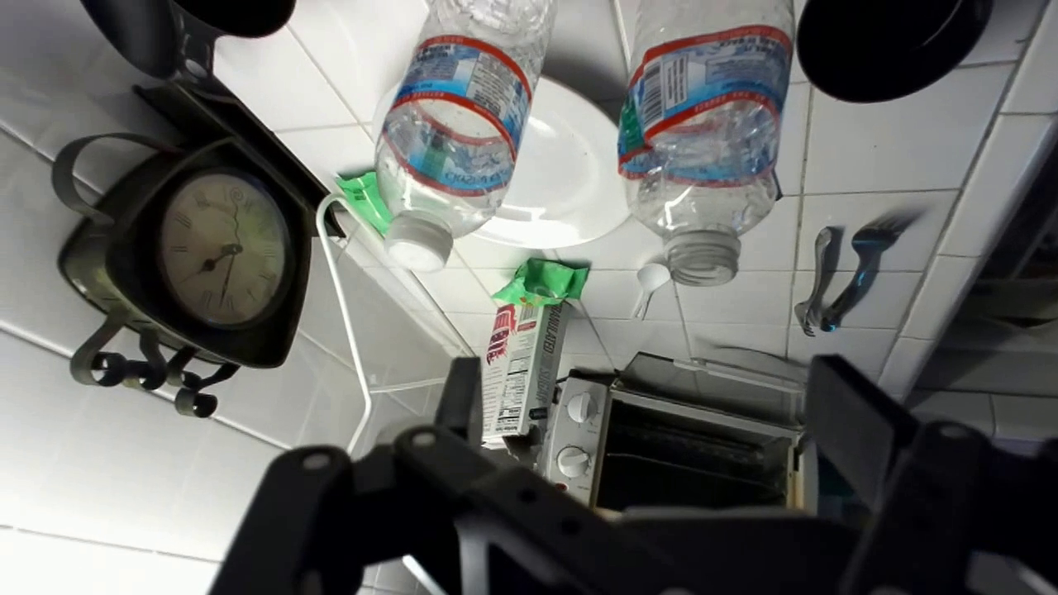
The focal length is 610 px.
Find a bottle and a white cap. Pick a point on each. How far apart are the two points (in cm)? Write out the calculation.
Bottle: at (446, 149), depth ~ 26.1 cm
White cap: at (417, 238), depth ~ 25.4 cm
Difference in the image plane ~ 4.0 cm
Depth difference = 26.1 - 25.4 = 0.7 cm
Straight-line distance = sqrt(difference in the image plane**2 + depth difference**2) = sqrt(4.0**2 + 0.7**2) = 4.1 cm
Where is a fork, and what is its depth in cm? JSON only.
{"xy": [876, 236], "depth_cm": 48.6}
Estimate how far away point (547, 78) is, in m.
0.391
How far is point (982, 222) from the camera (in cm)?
44.8
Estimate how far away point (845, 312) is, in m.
0.599
